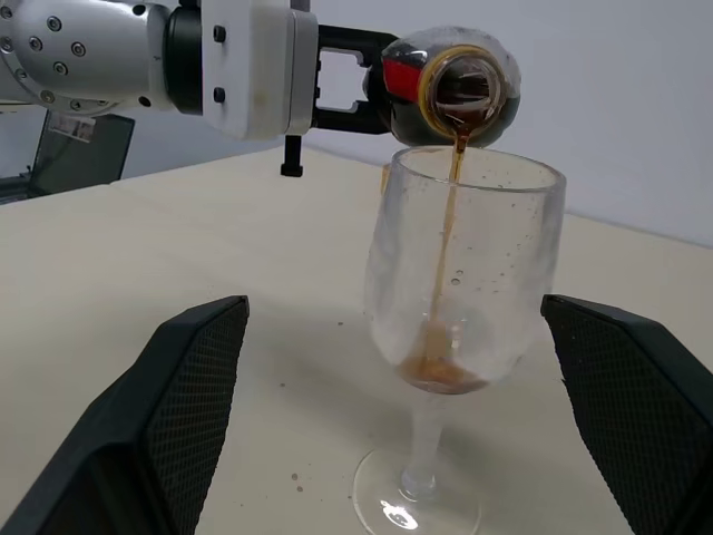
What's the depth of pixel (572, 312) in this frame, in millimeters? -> 92
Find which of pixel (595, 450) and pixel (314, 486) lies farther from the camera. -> pixel (314, 486)
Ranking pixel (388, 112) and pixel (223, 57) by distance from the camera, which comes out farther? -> pixel (388, 112)
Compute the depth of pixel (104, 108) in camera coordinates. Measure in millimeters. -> 215
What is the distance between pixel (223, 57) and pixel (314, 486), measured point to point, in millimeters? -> 208
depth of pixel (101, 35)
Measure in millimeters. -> 190
